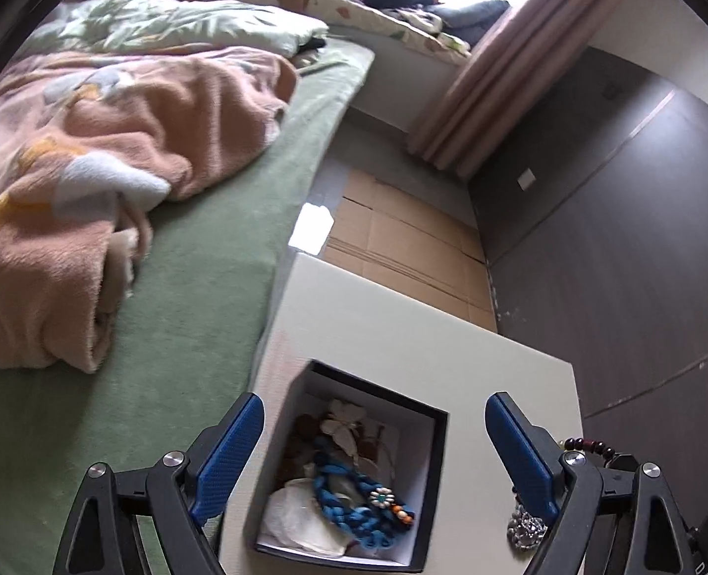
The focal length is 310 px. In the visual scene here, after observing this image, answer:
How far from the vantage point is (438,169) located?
1471 millimetres

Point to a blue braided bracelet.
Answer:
(355, 506)

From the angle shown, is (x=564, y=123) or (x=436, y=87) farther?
(x=436, y=87)

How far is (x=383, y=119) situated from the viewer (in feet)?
4.784

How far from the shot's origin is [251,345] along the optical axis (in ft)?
0.736

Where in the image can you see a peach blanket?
(98, 164)

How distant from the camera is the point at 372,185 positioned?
3.985 feet

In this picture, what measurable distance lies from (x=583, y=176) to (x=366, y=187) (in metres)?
0.848

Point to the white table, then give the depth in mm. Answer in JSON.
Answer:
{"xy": [395, 323], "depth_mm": 287}

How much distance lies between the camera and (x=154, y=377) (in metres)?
0.172

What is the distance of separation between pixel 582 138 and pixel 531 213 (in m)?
0.404

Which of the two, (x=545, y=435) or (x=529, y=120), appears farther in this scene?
(x=529, y=120)

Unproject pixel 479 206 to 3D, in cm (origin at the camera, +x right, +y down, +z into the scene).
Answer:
(63.5, -42.5, 143.2)

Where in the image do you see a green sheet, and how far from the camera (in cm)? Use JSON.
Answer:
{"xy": [197, 273], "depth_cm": 23.0}

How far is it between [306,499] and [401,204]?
1.189 metres

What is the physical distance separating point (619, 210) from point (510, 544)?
3.067ft

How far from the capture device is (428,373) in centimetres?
27.1

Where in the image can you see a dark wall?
(643, 238)

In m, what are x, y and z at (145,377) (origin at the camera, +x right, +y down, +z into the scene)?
(-0.146, 0.058, 0.170)

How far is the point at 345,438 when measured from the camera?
0.182m

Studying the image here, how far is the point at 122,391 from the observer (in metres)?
0.155

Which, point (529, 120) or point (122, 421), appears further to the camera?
point (529, 120)
